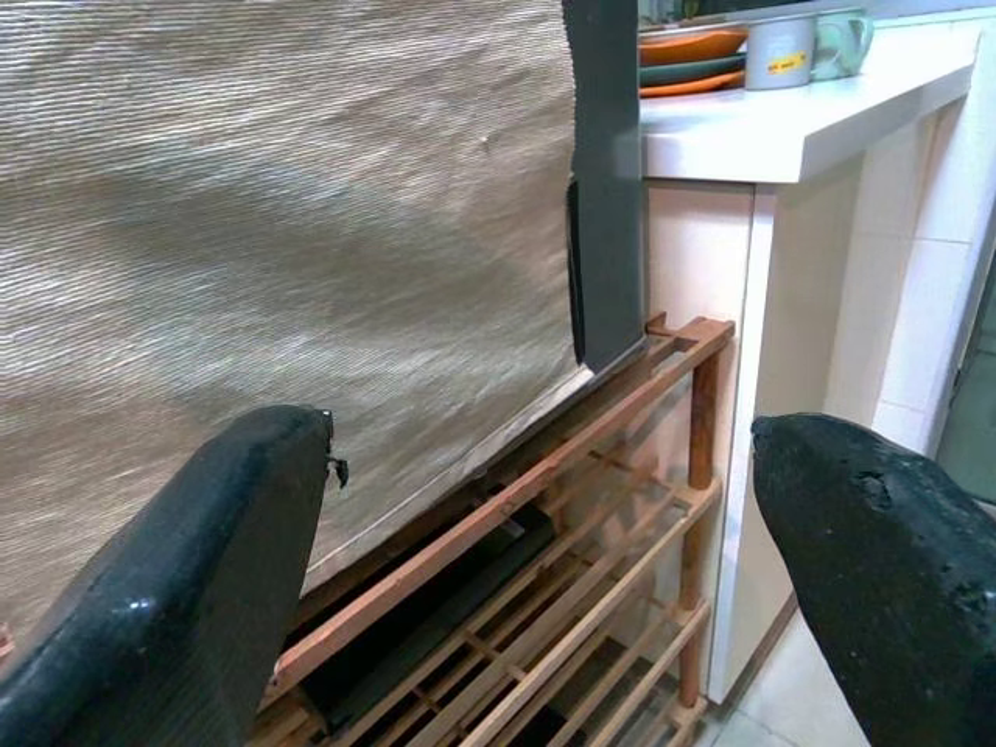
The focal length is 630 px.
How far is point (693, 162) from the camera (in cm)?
53.6
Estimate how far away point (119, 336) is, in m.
0.218
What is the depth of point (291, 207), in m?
0.248
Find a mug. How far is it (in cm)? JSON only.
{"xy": [778, 50], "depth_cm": 82.3}
